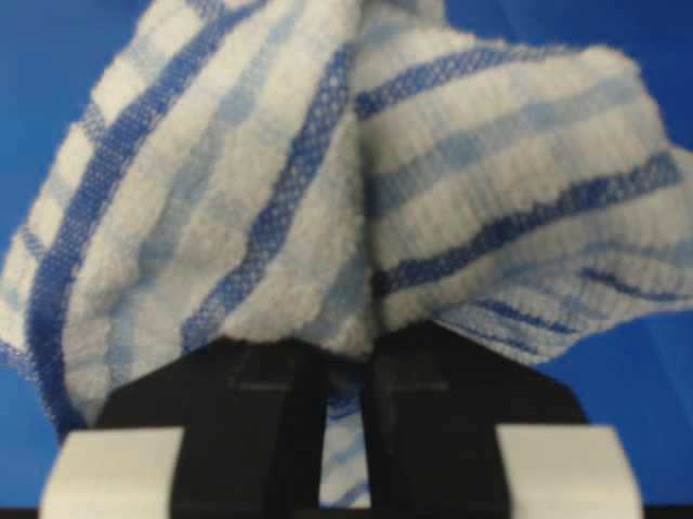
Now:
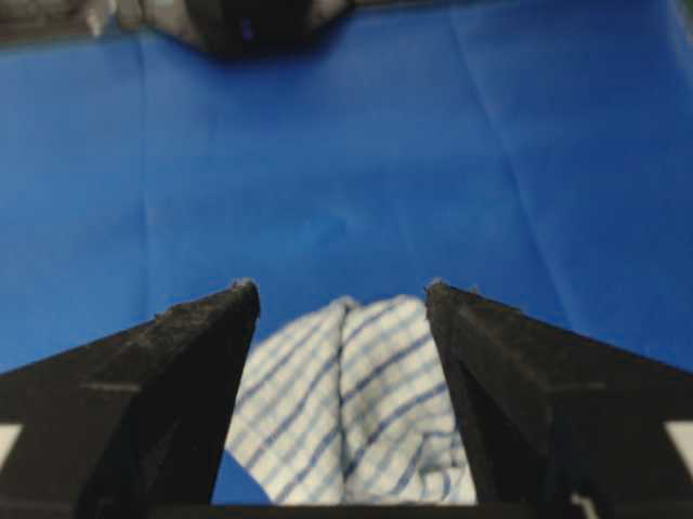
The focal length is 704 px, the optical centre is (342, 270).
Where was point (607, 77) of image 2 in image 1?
out of view
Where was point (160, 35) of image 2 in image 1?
out of view
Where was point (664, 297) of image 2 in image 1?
out of view
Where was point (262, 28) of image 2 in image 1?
out of view
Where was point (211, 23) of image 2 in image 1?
out of view
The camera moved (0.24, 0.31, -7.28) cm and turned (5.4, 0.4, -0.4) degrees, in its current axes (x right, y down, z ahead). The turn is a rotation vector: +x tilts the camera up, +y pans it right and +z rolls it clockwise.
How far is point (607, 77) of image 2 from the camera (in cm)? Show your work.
In image 1: out of view, so can't triangulate
Depth by eye: about 60.0 cm
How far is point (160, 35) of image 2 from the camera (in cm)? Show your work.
In image 1: out of view, so can't triangulate
Depth by eye: about 66.0 cm
